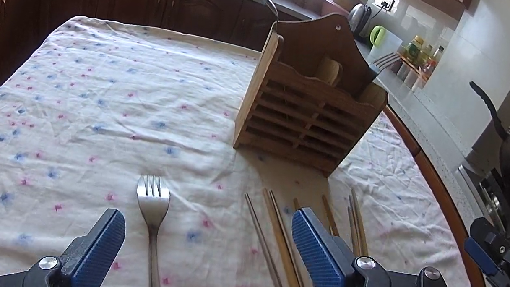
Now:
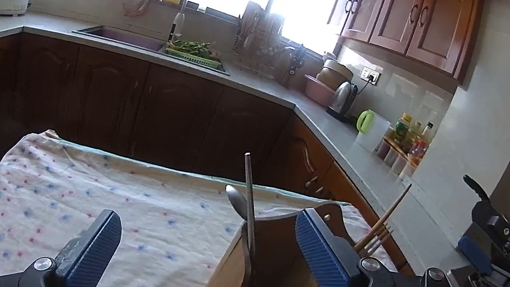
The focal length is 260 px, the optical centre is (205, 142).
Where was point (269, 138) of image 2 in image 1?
hidden
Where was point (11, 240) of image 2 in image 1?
[64, 77]
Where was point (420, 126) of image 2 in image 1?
[432, 49]
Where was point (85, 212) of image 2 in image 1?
[131, 58]
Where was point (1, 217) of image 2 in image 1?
[53, 65]
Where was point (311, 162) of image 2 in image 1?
hidden
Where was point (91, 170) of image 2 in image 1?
[132, 36]
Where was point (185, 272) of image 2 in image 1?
[222, 99]
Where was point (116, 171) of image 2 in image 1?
[155, 37]
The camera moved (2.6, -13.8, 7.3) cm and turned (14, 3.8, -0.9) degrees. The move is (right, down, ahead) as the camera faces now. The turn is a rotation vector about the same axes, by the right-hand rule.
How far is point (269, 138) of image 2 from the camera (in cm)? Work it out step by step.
Match in image 1: hidden, so can't triangulate
Estimated depth ≈ 129.2 cm
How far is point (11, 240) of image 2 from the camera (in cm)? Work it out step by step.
Match in image 1: (64, 77)
Lens distortion: too large to triangulate
Estimated depth ≈ 23.7 cm
